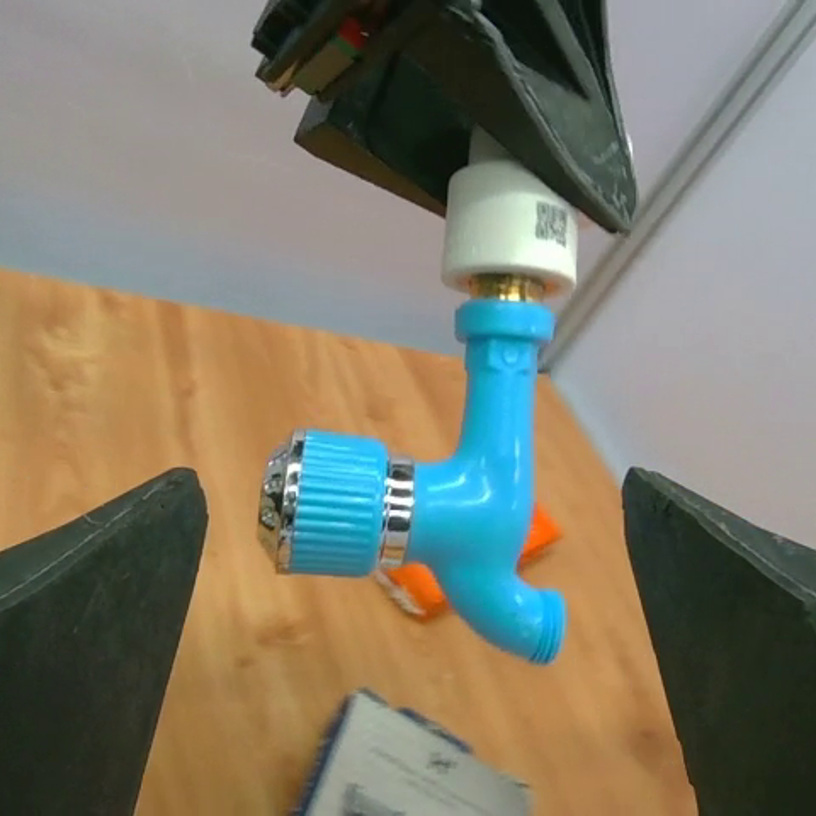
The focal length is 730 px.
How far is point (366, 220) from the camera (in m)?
0.70
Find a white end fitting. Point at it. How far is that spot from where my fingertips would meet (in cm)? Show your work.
Where the fingertips would meet: pixel (391, 492), depth ≈ 14.9 cm
White end fitting: pixel (510, 225), depth ≈ 18.5 cm
Ahead = object depth − fingertip depth = 18.5 − 14.9 = 3.6 cm
Right of the fingertips ≈ 2.9 cm
Down from the fingertips ≈ -6.3 cm
Distance = √(ahead² + right² + down²) = √(3.6² + 2.9² + (-6.3)²) = 7.8 cm
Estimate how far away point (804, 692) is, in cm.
8.2
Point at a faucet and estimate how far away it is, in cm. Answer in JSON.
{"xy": [366, 509], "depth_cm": 17.1}
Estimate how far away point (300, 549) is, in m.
0.17
